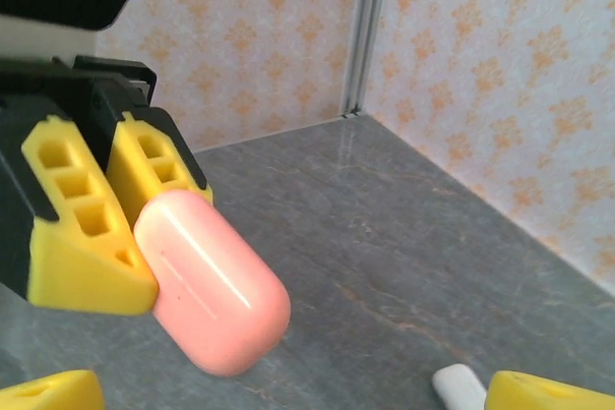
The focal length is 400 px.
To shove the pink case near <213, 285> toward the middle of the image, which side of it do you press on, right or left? left
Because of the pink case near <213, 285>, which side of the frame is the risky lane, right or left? left
